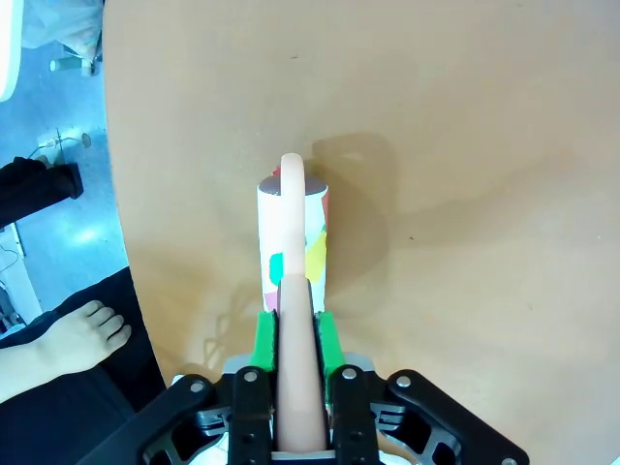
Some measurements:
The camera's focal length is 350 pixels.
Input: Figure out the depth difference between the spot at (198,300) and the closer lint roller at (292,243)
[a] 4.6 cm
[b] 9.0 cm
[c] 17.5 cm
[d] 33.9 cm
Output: c
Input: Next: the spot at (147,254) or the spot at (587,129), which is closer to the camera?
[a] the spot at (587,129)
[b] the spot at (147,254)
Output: a
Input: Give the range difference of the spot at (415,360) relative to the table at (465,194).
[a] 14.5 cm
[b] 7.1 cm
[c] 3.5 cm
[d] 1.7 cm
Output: b
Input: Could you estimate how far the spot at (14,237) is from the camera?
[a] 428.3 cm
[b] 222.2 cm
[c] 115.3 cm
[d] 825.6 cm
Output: b
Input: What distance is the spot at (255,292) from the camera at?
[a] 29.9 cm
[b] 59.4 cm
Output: a
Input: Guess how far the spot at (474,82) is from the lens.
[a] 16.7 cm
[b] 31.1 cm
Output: a
